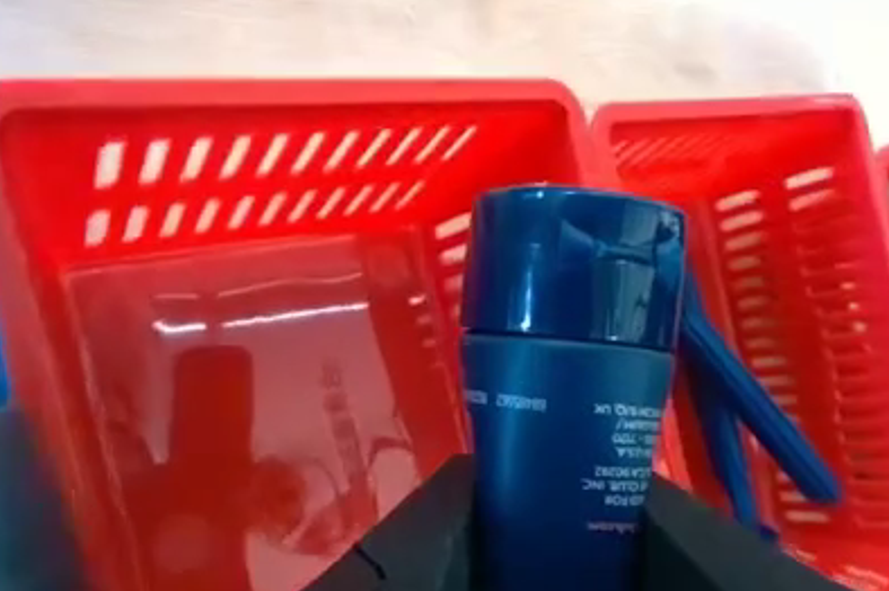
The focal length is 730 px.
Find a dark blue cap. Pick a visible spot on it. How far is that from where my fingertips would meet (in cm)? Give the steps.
Where the fingertips would meet: pixel (545, 488), depth ≈ 11.0 cm
Dark blue cap: pixel (567, 276), depth ≈ 8.2 cm
Ahead = object depth − fingertip depth = 8.2 − 11.0 = -2.8 cm
Right of the fingertips ≈ 0.0 cm
Down from the fingertips ≈ -2.9 cm
Total distance = √(ahead² + right² + down²) = √((-2.8)² + 0.0² + (-2.9)²) = 4.0 cm
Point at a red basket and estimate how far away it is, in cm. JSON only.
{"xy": [271, 312], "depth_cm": 18.9}
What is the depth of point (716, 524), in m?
0.08
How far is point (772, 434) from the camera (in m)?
0.24
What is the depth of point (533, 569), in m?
0.08
